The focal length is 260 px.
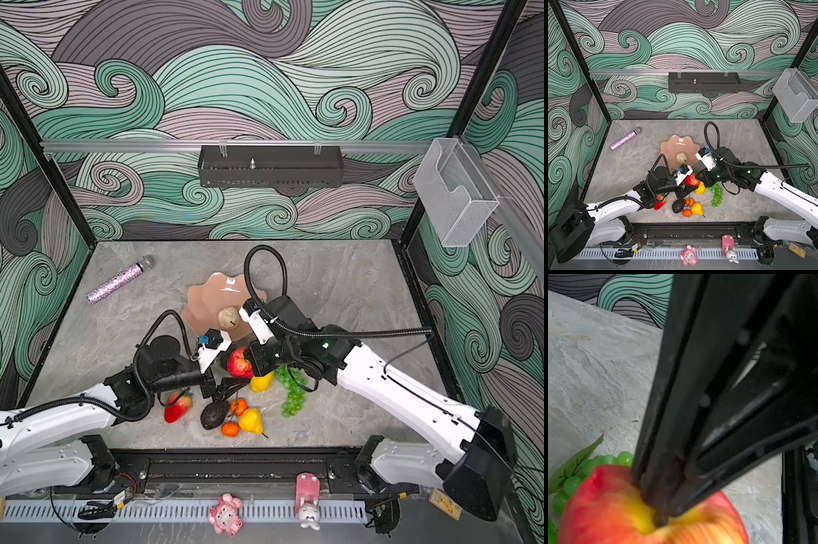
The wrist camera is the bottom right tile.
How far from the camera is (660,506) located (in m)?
0.072

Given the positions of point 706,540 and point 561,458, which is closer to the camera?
point 706,540

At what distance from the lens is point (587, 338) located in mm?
511

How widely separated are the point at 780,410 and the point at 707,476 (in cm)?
2.9

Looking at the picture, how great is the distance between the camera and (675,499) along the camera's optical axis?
0.237ft

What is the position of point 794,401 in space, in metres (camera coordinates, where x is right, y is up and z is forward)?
(0.032, 0.002, 0.082)

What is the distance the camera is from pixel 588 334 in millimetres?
525

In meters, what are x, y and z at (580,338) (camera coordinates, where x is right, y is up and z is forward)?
(-0.209, 0.132, 0.505)

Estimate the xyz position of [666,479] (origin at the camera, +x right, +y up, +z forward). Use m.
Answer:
(-0.005, -0.018, 0.068)

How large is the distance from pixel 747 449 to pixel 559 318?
583 mm

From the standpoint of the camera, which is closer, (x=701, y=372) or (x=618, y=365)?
(x=701, y=372)

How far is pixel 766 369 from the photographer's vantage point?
9.6 cm

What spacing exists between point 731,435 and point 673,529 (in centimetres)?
3.1

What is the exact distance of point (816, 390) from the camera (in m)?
0.082

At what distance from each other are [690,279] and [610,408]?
34.2 centimetres

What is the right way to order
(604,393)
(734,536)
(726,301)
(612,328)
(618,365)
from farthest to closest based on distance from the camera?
(612,328) → (618,365) → (604,393) → (734,536) → (726,301)

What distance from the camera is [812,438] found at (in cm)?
7.7

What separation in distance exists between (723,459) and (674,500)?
17mm

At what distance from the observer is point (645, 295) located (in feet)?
2.174

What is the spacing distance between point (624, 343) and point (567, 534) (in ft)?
1.636

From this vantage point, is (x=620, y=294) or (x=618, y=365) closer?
(x=618, y=365)

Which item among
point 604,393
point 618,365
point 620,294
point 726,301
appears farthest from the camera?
point 620,294

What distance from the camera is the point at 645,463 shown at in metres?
0.074
